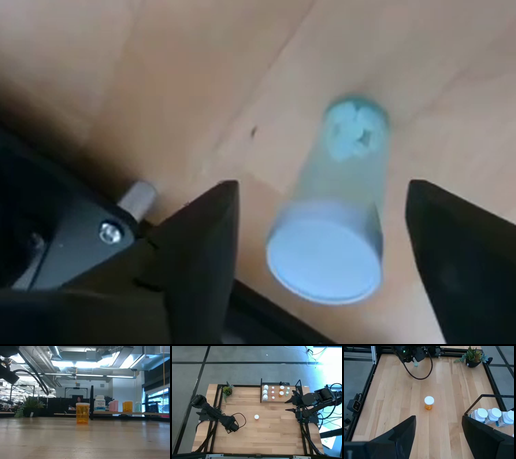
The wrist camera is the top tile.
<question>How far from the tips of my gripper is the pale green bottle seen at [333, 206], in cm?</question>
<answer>0.9 centimetres.</answer>
